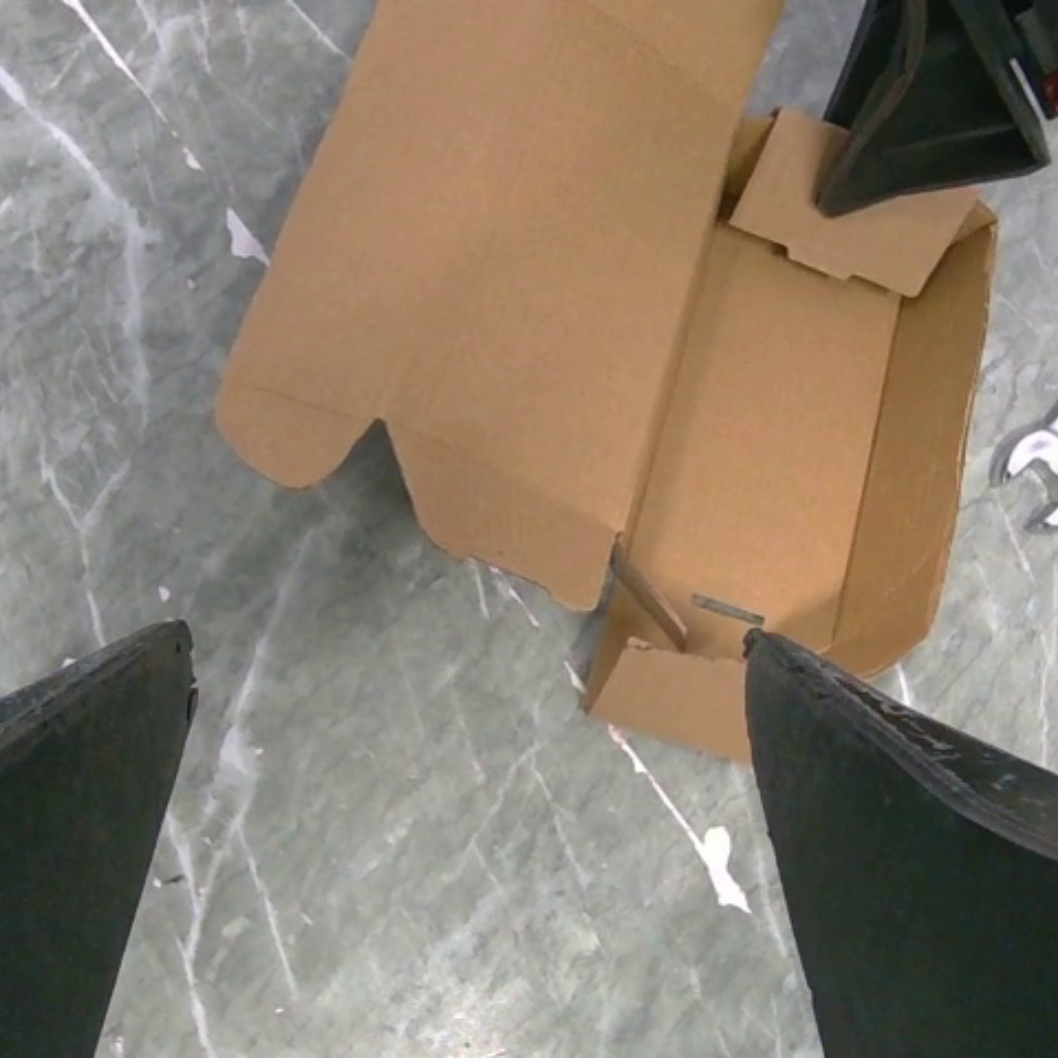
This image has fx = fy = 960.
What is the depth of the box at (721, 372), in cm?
34.1
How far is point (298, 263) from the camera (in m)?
0.281
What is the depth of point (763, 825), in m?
0.359
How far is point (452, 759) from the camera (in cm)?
33.9
